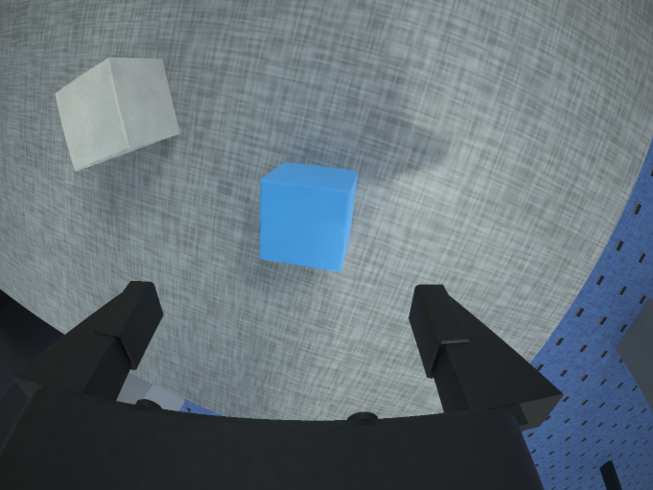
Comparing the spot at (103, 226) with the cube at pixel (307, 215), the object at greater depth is the spot at (103, 226).
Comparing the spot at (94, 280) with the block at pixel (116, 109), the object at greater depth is the spot at (94, 280).
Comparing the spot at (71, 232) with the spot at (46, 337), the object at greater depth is the spot at (46, 337).
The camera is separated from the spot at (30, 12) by 151 mm.
